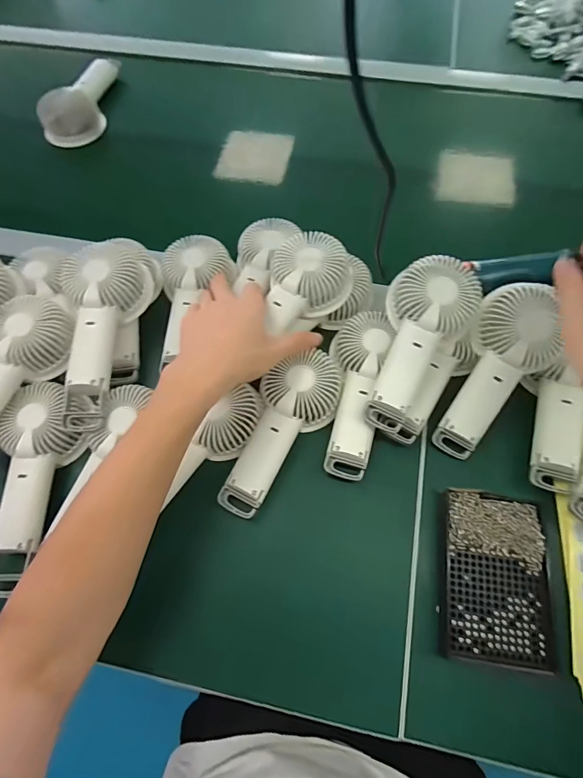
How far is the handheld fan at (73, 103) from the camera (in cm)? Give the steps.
Endpoints: (38, 120), (120, 65)
True span ≈ 15.4 cm
Span in pixels = sqrt((120 - 38)^2 + (120 - 65)^2) = 99 px
Focal length ≈ 400 px
Distance = focal length * true span / span in pixels = 400 * 15.4 / 99 = 62.2 cm
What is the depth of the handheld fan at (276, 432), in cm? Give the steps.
Endpoints: (333, 360), (217, 501)
True span ≈ 18.5 cm
Span in pixels = sqrt((333 - 217)^2 + (501 - 360)^2) = 183 px
Distance = focal length * true span / span in pixels = 400 * 18.5 / 183 = 40.4 cm
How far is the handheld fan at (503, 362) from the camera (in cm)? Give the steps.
Endpoints: (533, 283), (466, 459)
True span ≈ 18.7 cm
Span in pixels = sqrt((533 - 466)^2 + (459 - 283)^2) = 188 px
Distance = focal length * true span / span in pixels = 400 * 18.7 / 188 = 39.8 cm
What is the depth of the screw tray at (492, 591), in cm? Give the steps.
Endpoints: (500, 497), (500, 666)
True span ≈ 15.4 cm
Span in pixels = 666 - 497 = 169 px
Distance = focal length * true span / span in pixels = 400 * 15.4 / 169 = 36.4 cm
